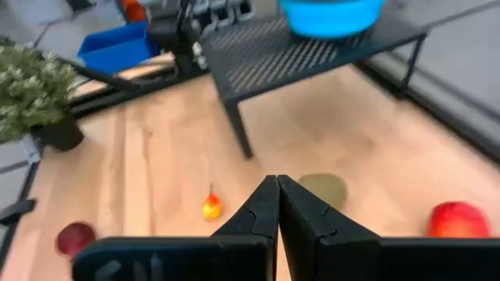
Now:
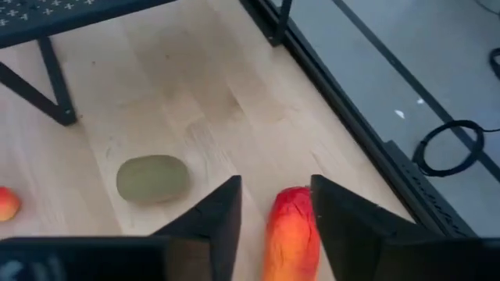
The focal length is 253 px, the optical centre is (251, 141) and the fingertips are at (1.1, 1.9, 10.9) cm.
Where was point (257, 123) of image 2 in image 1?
[396, 158]
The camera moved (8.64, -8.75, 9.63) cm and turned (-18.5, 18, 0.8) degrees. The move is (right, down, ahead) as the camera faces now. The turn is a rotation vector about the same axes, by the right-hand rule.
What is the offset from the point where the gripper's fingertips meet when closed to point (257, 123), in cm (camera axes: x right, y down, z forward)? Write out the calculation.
Match in image 1: (396, 158)
Lens distortion: small
Corrected for the turn = (396, 158) rotated by (18.5, -18, -0.8) degrees = (306, 76)
Shift in x = 306 - 257 = 49 px
Pixels from centre = 306 - 251 = 55 px
Depth = (focal length × move right - pixels from centre × move ahead) / shift = (253 × 8.64 - 55 × 9.63) / 49 = (2185.92 - 529.65) / 49 = 1656.27 / 49 = 33.8 cm
Right of the camera = (x - centre x) × depth / focal length = (257 - 251) × 33.8 / 253 = 0.8 cm
Down from the camera = (y - centre y) × depth / focal length = (123 - 141) × 33.8 / 253 = -2.4 cm
From the fingertips = (right, down, depth) - fingertips = (0.8, -2.4, 33.8) - (1.1, 1.9, 10.9) = (-0.3, -4.3, 22.9) cm
Between the fingers? no
